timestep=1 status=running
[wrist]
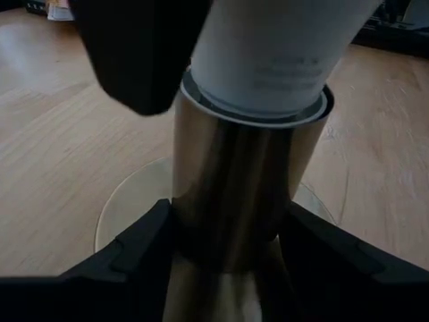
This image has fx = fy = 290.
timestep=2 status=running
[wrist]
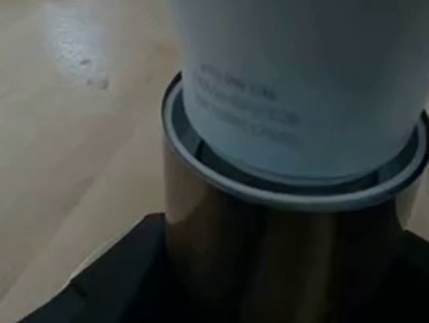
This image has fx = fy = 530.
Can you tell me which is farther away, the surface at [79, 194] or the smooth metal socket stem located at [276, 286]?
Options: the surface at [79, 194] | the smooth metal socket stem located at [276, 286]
the surface at [79, 194]
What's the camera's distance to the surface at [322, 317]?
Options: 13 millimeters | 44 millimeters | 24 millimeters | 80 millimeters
80 millimeters
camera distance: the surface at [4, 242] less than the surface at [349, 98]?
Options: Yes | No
No
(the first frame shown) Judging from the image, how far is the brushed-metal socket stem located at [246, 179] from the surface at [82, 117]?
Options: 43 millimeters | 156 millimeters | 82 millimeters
156 millimeters
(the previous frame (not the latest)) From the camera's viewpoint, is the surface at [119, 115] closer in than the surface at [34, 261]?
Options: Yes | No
No
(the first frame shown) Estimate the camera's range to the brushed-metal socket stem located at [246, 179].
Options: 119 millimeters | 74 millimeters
74 millimeters
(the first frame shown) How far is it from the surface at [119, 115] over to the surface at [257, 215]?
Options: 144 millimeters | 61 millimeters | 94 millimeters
144 millimeters
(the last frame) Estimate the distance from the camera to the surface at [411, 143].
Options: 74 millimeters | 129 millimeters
74 millimeters
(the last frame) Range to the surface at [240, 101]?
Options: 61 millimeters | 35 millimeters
61 millimeters
